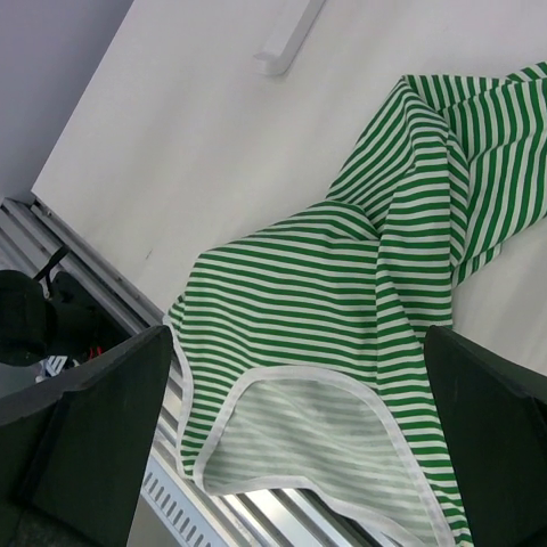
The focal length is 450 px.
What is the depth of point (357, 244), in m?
0.360
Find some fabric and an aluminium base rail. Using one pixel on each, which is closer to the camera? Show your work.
Fabric: at (301, 319), depth ≈ 38.8 cm
Aluminium base rail: at (25, 234), depth ≈ 65.9 cm
Depths: 38.8 < 65.9
Closer: fabric
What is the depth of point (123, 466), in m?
0.110
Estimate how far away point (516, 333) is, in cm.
34.4
